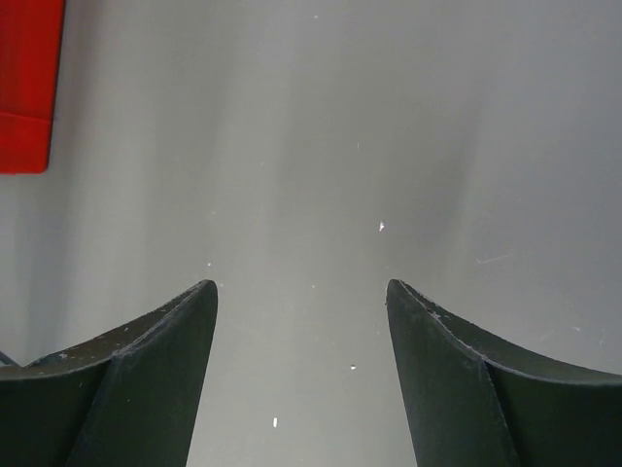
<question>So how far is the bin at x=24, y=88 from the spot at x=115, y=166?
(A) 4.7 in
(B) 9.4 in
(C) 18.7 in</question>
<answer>(A)</answer>
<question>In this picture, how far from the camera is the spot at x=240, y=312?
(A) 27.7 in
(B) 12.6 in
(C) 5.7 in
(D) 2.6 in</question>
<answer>(B)</answer>
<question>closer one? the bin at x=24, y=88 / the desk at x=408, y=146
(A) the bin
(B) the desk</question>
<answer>(B)</answer>
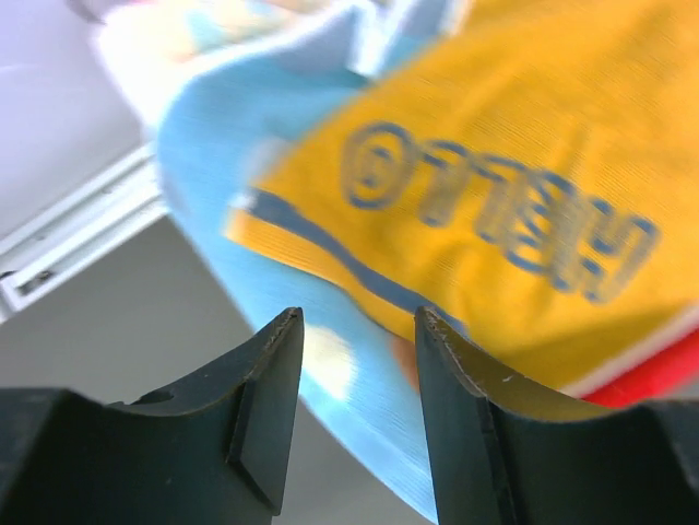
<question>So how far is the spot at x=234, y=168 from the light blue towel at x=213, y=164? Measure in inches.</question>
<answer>0.4 in</answer>
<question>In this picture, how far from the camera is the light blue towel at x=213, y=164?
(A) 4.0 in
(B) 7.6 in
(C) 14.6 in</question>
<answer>(B)</answer>
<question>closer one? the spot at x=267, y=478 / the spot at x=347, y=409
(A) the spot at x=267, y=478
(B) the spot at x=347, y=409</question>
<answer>(A)</answer>
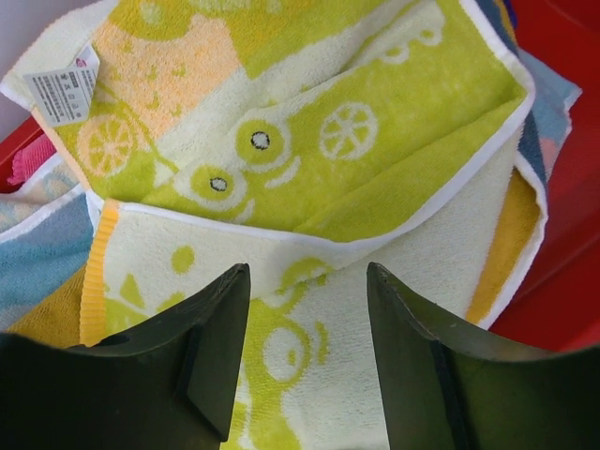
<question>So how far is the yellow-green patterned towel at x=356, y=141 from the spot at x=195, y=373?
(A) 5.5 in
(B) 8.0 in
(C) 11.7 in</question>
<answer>(A)</answer>
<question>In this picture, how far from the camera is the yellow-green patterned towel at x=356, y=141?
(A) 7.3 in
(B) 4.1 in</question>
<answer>(A)</answer>
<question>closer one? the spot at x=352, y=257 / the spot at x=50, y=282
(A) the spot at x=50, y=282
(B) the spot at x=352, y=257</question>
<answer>(B)</answer>
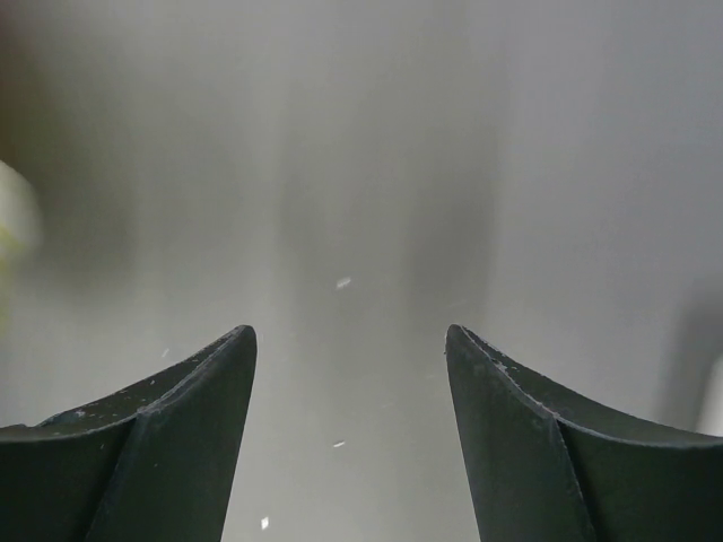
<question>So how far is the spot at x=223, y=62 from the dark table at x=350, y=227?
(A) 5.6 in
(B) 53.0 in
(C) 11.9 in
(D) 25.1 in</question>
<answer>(A)</answer>
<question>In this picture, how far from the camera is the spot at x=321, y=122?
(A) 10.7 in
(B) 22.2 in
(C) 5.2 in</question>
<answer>(A)</answer>
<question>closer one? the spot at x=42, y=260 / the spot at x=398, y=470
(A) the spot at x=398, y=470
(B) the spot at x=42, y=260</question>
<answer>(A)</answer>
